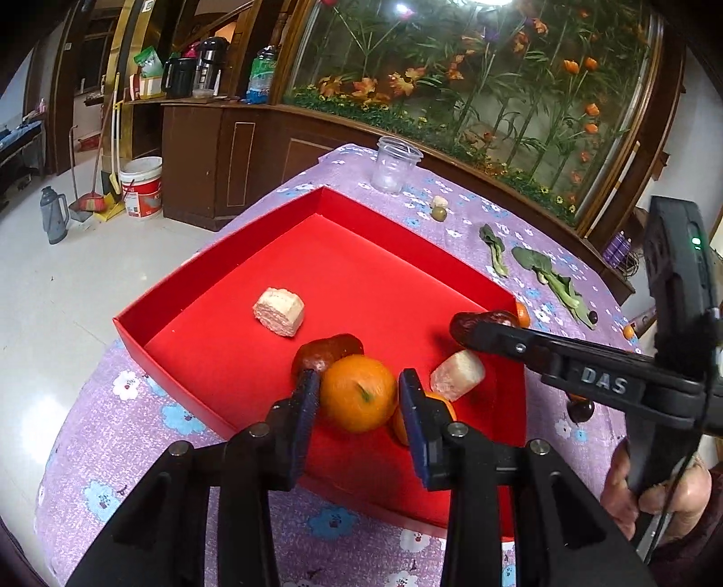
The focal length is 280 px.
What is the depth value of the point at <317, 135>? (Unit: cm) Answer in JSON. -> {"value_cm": 113.0}
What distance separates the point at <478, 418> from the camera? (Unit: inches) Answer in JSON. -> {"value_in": 6.9}
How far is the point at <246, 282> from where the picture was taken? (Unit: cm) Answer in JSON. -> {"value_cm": 18.7}
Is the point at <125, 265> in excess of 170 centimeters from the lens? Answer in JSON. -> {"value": false}
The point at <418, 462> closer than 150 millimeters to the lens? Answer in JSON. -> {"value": true}
